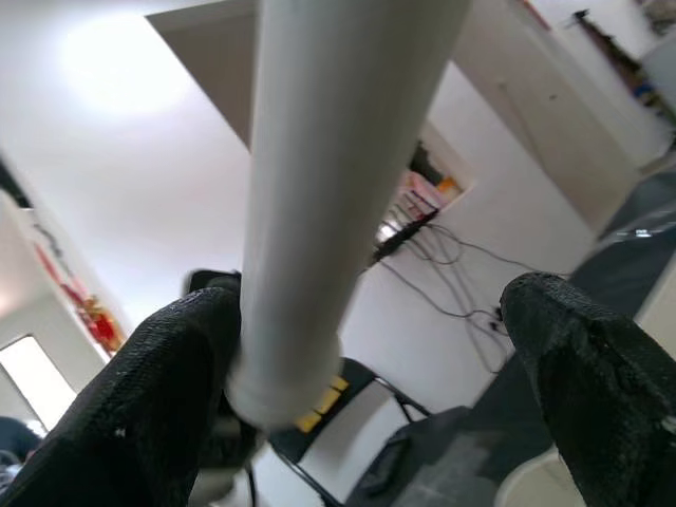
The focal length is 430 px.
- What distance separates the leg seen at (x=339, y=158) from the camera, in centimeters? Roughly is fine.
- approx. 6 cm
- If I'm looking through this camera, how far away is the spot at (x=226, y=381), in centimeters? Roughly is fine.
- approx. 9 cm
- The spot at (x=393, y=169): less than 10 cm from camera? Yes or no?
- yes
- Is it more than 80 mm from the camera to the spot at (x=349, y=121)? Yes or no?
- no
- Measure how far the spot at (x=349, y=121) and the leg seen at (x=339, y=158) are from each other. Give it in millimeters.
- approx. 5 mm
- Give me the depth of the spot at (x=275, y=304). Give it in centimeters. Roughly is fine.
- approx. 8 cm
